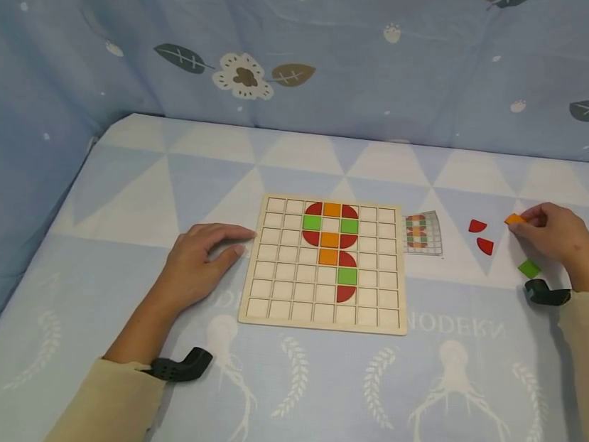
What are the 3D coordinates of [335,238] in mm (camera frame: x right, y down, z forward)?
(62, 29, 503)

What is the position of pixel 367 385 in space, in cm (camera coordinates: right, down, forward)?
(9.0, 22.6, 40.8)

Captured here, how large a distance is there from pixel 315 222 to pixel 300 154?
14.8cm

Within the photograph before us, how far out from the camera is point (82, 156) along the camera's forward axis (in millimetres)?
586

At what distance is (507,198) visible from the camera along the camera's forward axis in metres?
0.556

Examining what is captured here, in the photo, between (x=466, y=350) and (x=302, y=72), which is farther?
(x=302, y=72)

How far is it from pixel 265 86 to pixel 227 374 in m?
0.455

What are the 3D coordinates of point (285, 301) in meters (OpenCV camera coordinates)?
(-0.012, 0.121, 0.458)

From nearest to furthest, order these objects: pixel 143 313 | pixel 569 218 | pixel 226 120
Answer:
pixel 143 313 → pixel 569 218 → pixel 226 120

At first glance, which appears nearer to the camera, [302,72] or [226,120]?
[302,72]

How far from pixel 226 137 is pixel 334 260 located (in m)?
0.300

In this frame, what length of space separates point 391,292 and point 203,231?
27.6cm

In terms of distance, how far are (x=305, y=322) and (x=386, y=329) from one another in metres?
0.108

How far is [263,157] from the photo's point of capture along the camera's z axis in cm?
58.4

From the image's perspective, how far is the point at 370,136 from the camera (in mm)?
606

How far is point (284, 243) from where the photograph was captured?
500 mm

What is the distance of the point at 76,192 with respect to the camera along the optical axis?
54.8 centimetres

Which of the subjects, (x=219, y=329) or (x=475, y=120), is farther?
(x=475, y=120)

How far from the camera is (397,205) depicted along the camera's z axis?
1.757 ft

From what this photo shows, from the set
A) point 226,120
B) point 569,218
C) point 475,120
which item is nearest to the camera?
point 569,218

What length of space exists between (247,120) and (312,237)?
10.69 inches

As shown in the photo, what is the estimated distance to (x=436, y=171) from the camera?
1.899 feet

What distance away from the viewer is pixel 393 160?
587mm
